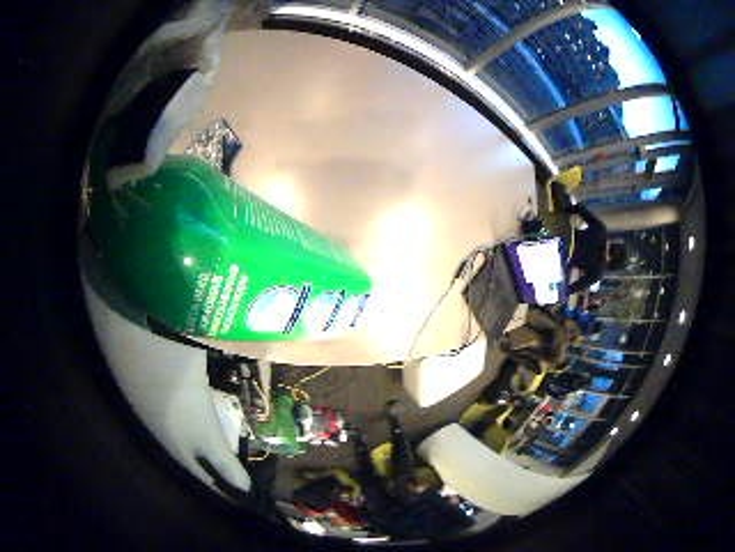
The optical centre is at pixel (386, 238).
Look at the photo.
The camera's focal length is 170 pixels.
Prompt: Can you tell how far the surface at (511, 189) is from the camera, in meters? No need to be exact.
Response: About 0.68m

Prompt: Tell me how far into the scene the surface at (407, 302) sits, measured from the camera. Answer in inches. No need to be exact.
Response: About 16in

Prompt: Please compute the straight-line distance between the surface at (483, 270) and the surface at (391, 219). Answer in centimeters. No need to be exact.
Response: About 37cm

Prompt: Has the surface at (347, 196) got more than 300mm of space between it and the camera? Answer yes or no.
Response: Yes

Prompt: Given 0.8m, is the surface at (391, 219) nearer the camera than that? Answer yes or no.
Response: Yes

